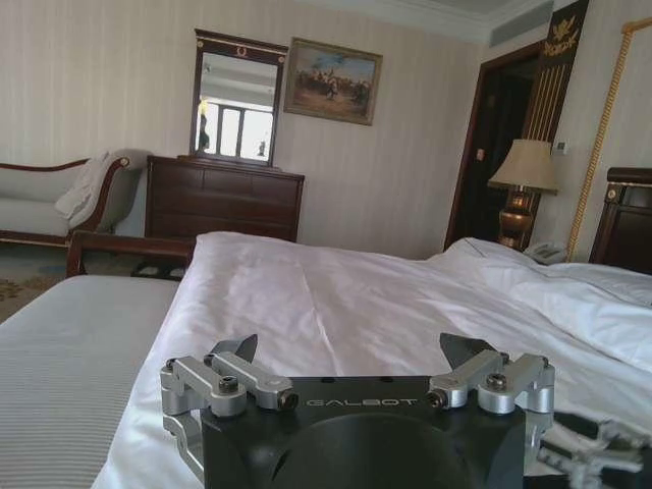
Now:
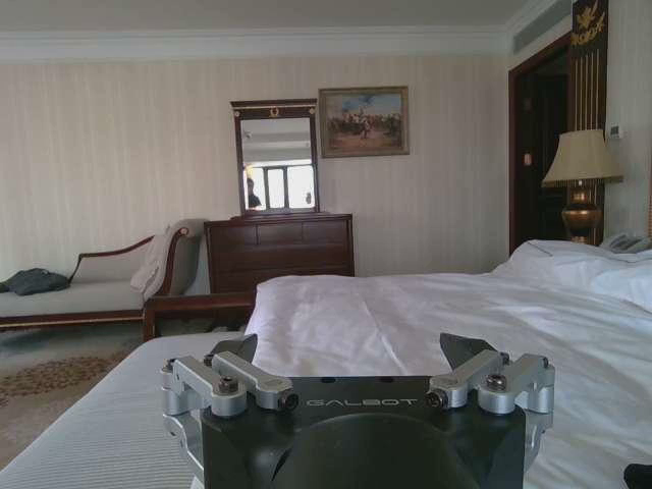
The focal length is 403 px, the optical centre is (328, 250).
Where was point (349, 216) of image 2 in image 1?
[302, 178]
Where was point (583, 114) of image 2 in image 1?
[537, 124]
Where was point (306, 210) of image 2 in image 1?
[258, 162]
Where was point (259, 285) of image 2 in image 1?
[199, 236]
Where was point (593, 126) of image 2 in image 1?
[544, 138]
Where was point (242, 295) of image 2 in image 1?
[180, 245]
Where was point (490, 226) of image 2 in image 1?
[433, 212]
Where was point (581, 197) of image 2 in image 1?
[519, 202]
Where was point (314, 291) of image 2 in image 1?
[255, 254]
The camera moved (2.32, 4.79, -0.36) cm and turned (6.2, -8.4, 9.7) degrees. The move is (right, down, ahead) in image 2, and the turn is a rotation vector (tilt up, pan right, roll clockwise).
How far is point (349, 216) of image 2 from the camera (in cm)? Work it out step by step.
In image 1: (302, 178)
Lens distortion: small
Corrected for the turn = (302, 178) rotated by (-6.2, 8.4, -9.7) degrees = (353, 223)
Disparity in y = 223 - 216 = 7 px, too small to triangulate
Depth by eye ~ 321.6 cm
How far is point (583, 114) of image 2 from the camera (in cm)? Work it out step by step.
In image 1: (537, 124)
Lens distortion: small
Corrected for the turn = (537, 124) rotated by (-6.2, 8.4, -9.7) degrees = (587, 122)
Disparity in y = 122 - 114 = 8 px, too small to triangulate
Depth by eye ~ 273.2 cm
